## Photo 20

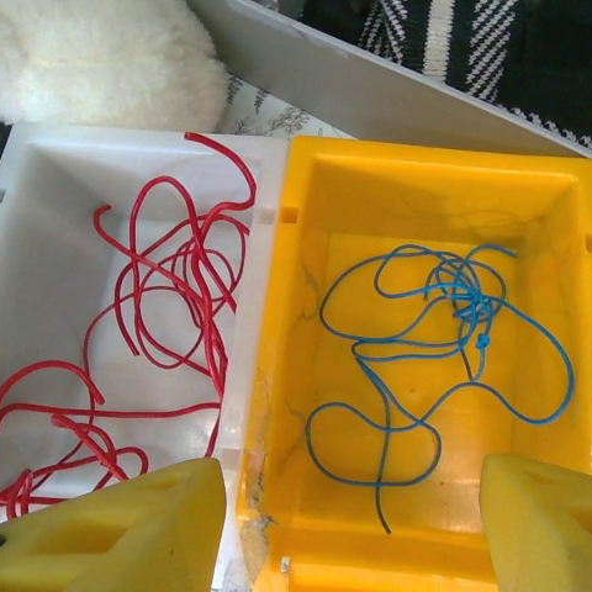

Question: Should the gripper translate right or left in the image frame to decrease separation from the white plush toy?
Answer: left

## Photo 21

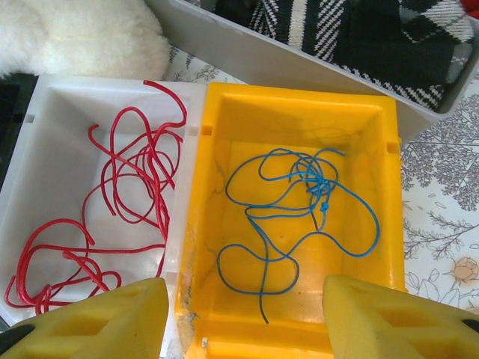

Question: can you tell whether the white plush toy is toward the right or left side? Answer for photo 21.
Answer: left

